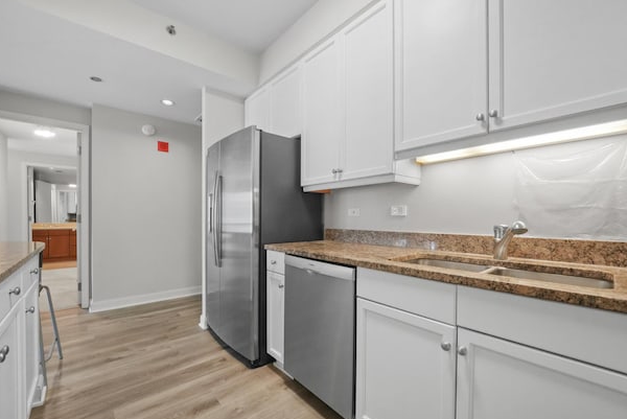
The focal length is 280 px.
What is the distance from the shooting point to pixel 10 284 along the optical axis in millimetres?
1121

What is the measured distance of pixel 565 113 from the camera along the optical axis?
1072mm

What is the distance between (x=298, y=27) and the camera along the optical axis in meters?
2.39

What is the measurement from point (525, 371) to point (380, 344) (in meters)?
0.55

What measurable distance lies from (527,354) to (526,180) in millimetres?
950

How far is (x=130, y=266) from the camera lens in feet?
11.4

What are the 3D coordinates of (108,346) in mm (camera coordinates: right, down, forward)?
(-1771, 1182, 2346)

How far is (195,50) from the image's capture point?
8.14ft

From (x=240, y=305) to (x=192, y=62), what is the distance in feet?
6.98

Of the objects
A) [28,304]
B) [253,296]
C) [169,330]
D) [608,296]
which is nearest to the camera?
[608,296]

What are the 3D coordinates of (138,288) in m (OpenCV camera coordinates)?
(-2.24, 1.02, 3.50)

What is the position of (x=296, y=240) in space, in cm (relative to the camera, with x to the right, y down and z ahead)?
(-14, 26, 227)

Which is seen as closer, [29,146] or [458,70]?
[458,70]

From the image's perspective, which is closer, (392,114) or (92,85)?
(392,114)

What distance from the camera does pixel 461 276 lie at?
1.00m

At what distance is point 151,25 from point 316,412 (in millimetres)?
3024

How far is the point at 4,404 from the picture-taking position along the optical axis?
1.00 metres

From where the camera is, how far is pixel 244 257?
2100 mm

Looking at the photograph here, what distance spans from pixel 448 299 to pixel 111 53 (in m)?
2.96

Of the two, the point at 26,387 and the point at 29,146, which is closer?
the point at 26,387

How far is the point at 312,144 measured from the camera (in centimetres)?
218

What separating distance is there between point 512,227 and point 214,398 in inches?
76.1

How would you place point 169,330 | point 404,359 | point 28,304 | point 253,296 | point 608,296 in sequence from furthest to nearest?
1. point 169,330
2. point 253,296
3. point 28,304
4. point 404,359
5. point 608,296
